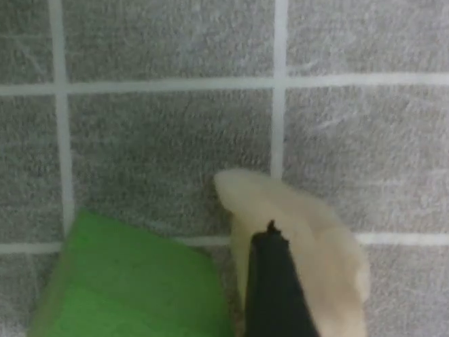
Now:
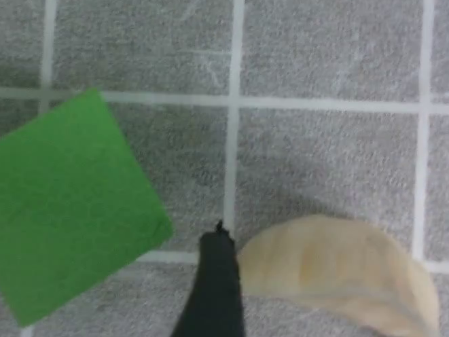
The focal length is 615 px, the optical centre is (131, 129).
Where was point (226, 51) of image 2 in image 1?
[45, 34]
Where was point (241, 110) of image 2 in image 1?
[70, 97]
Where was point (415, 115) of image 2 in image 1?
[269, 90]
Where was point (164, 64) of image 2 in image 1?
out of view
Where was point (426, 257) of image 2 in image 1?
hidden
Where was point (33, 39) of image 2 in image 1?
out of view
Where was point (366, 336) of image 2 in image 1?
hidden
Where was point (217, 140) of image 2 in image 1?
[43, 134]
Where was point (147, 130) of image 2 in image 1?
out of view
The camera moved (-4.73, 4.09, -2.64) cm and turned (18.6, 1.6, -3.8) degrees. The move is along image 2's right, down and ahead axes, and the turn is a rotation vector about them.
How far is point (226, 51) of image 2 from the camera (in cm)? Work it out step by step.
Match in image 1: (45, 34)
Lens distortion: small
Corrected for the turn = (45, 34) rotated by (-18.6, -1.6, 3.8) degrees = (27, 229)
Parallax in x = 27 - 226 = -199 px
Pixels from centre = 27 - 131 = -104 px
Depth = (focal length * move right - pixels from centre * move ahead) / parallax = (615 * (-4.73) - (-104) * (-2.64)) / (-199) = (-2908.95 - 274.56) / (-199) = -3183.51 / (-199) = 16.0 cm
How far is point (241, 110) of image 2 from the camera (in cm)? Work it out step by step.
Match in image 1: (70, 97)
Lens distortion: small
Corrected for the turn = (70, 97) rotated by (-18.6, -1.6, 3.8) degrees = (45, 296)
Parallax in x = 45 - 241 = -196 px
Pixels from centre = 45 - 131 = -86 px
Depth = (focal length * move right - pixels from centre * move ahead) / parallax = (615 * (-4.73) - (-86) * (-2.64)) / (-196) = (-2908.95 - 227.04) / (-196) = -3135.99 / (-196) = 16.0 cm
